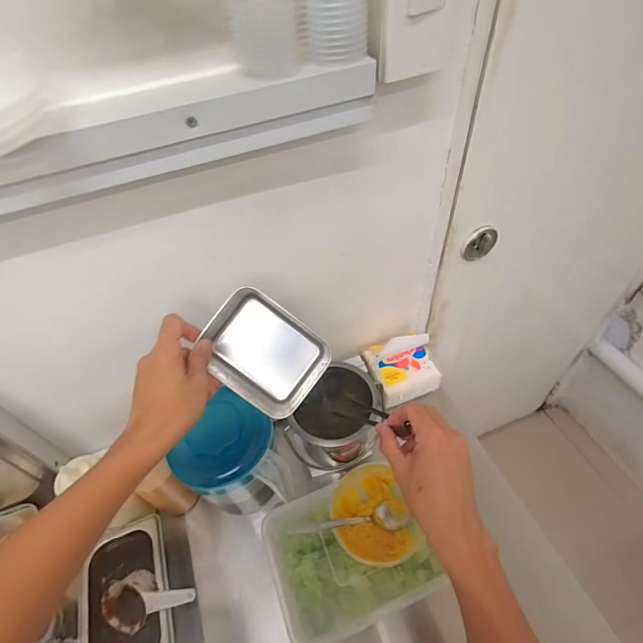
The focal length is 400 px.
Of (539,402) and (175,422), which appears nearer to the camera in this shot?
(175,422)

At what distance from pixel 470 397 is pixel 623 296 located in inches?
23.79

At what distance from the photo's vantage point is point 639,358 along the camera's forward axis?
1.117m

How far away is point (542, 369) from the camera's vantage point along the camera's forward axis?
129.7 cm

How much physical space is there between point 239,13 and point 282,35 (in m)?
0.035

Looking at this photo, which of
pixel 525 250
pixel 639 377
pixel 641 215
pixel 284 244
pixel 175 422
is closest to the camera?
pixel 175 422

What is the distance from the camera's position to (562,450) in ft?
4.742

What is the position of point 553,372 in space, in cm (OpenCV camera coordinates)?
(74.8, 16.4, 128.2)

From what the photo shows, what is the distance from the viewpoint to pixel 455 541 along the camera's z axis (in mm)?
336

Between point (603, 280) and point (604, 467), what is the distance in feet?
2.177

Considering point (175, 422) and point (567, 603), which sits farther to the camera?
point (567, 603)

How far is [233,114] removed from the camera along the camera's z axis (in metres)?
0.335

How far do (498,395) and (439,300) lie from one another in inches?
34.37

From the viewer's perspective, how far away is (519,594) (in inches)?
53.39

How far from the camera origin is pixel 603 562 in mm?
1374

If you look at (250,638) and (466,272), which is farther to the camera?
(466,272)

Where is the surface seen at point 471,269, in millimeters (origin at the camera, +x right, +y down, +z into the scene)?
(522, -182, 1383)

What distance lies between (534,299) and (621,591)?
40.72 inches

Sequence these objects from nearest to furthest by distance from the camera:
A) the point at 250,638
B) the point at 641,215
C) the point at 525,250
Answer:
the point at 250,638 < the point at 641,215 < the point at 525,250

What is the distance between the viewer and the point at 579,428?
4.615 feet

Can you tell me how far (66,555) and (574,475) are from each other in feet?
5.328

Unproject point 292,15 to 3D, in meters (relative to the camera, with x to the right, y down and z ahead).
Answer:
(-0.022, -0.231, 0.300)

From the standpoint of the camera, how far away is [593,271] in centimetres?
115.2
